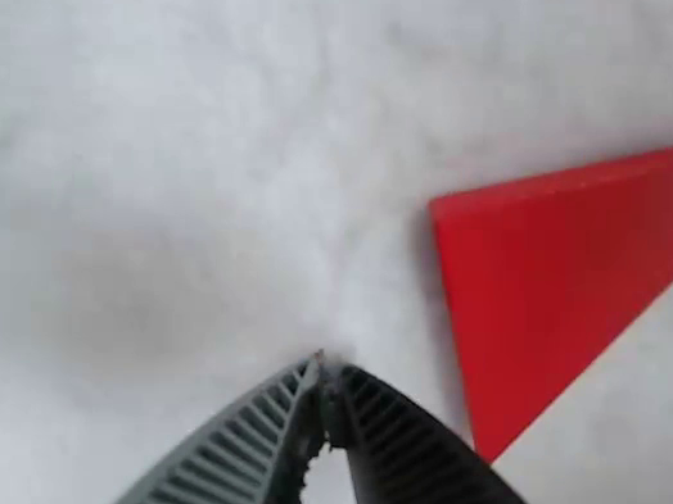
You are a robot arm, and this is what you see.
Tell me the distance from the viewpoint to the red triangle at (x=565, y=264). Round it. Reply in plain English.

4 inches from the camera.

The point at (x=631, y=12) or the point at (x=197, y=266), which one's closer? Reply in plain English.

I'd say the point at (x=631, y=12).

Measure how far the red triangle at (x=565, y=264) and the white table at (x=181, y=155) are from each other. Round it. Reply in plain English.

Estimated: 3 inches.

